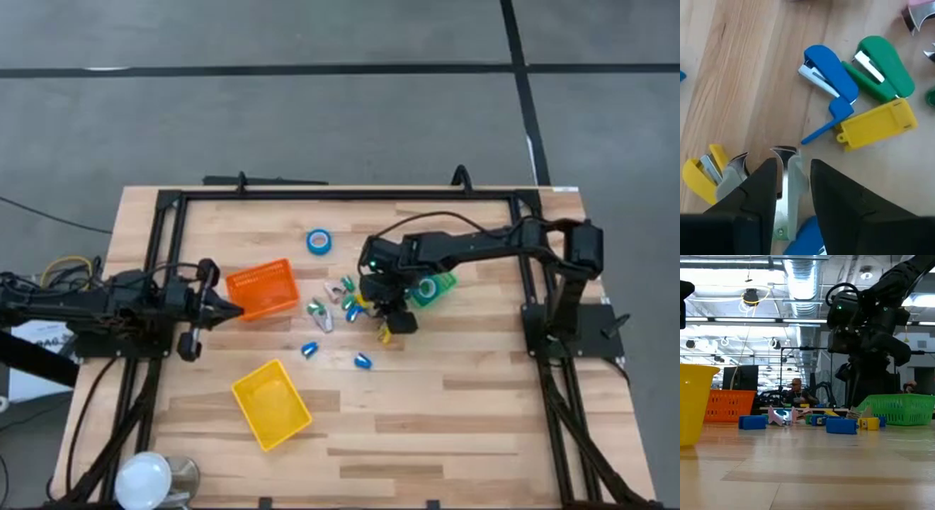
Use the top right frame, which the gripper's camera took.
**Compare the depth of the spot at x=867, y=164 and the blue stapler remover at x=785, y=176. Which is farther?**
the spot at x=867, y=164

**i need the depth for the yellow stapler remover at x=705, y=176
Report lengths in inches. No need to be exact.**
about 5 inches

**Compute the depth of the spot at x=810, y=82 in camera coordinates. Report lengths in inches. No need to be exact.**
about 6 inches

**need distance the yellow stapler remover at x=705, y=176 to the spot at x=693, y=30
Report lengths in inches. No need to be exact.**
about 4 inches

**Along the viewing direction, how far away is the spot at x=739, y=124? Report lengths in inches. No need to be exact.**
about 6 inches

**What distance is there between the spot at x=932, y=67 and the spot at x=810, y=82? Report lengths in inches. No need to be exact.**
about 3 inches

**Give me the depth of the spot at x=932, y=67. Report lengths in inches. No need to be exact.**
about 6 inches

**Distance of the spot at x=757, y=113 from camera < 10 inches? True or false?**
true

